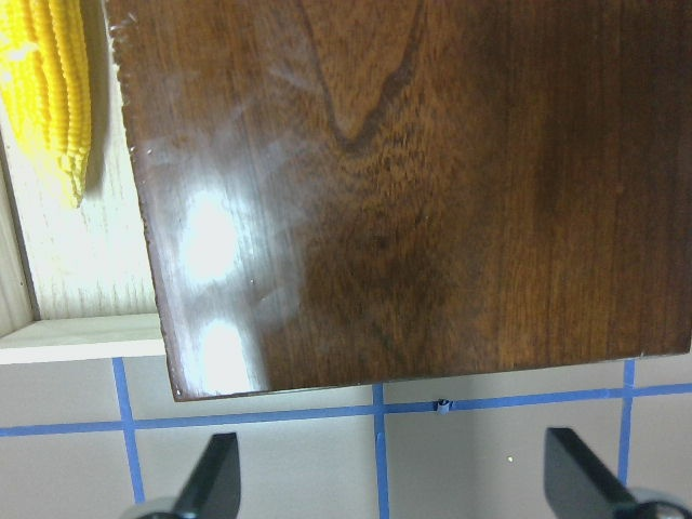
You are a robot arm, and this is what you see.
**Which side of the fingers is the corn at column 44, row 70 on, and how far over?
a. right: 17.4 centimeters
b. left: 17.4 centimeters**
b. left: 17.4 centimeters

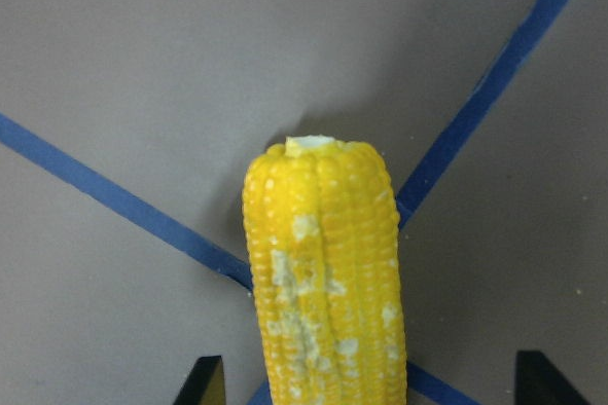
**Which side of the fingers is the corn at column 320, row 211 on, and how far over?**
left: 1.5 centimeters

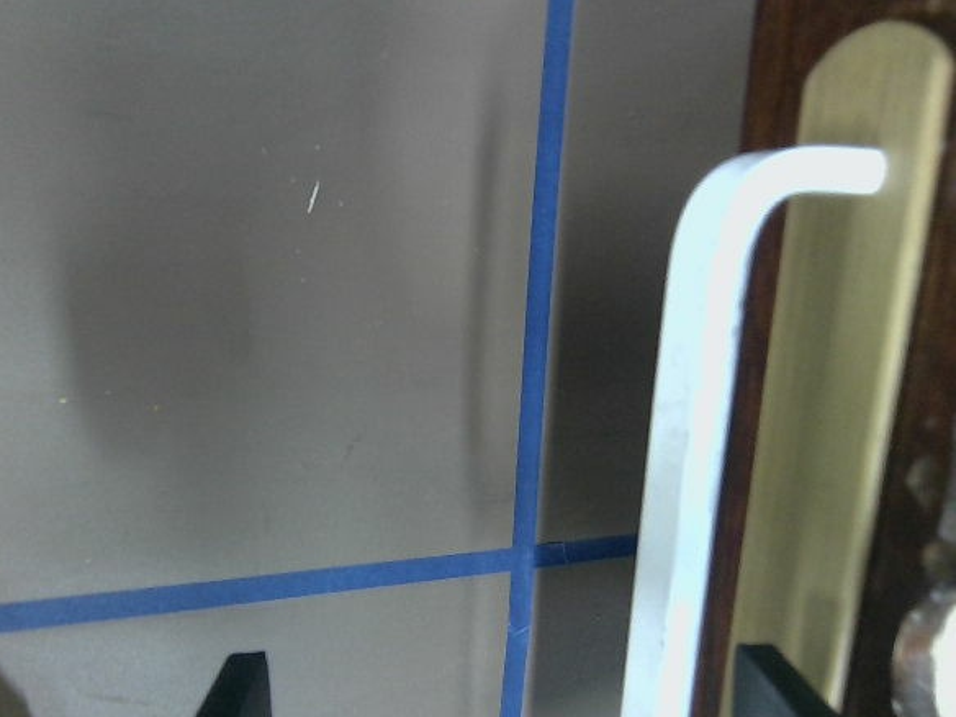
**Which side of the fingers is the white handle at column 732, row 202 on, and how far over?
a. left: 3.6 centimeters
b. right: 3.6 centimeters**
b. right: 3.6 centimeters

